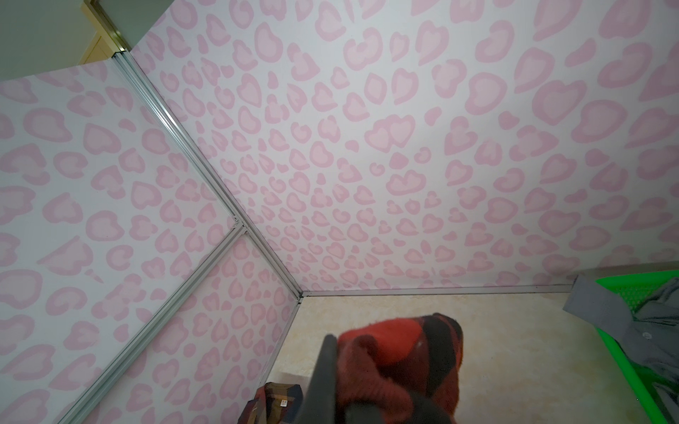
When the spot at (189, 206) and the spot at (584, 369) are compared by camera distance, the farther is the spot at (189, 206).
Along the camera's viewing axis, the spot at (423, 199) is 627 mm out.
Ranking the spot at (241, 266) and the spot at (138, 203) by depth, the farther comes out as the spot at (241, 266).
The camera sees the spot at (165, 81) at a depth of 665 mm.
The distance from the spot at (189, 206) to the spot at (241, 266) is 262 mm.
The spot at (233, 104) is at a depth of 646 mm.
